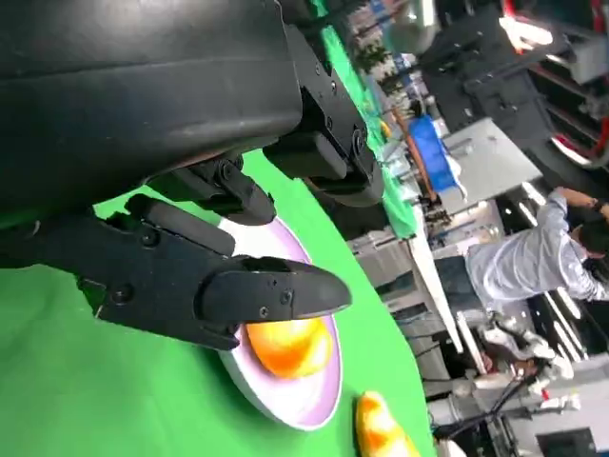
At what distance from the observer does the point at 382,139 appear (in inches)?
47.54

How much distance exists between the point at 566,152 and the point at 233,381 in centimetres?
641.0

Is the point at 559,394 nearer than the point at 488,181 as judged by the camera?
No

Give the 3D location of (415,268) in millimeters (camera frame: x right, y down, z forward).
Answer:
(369, 137, 1309)

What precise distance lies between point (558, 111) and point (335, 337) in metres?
6.312

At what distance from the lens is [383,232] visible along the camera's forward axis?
3.889 ft

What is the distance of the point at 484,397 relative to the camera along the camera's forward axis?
254.0cm

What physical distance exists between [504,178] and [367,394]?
124.2cm

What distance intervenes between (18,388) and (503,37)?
269.2cm

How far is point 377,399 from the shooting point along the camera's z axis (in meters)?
0.426

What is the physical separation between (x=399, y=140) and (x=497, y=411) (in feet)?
7.066

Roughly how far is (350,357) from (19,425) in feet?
1.263

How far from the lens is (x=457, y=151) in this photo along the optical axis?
1.625 meters

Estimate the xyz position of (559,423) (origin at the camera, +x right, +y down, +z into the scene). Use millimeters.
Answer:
(1614, 1257, 2397)

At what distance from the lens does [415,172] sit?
1154mm

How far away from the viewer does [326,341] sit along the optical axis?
315 mm

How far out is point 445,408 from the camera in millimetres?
2642

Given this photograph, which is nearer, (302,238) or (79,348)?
(79,348)

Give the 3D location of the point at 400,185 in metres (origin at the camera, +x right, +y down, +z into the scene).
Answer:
(0.279, -0.139, 1.159)

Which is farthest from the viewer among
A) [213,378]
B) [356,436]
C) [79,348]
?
[356,436]

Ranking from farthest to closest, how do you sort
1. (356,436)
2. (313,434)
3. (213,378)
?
1. (356,436)
2. (313,434)
3. (213,378)

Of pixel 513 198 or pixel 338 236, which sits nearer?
pixel 338 236

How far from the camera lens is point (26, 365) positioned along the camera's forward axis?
0.150 m
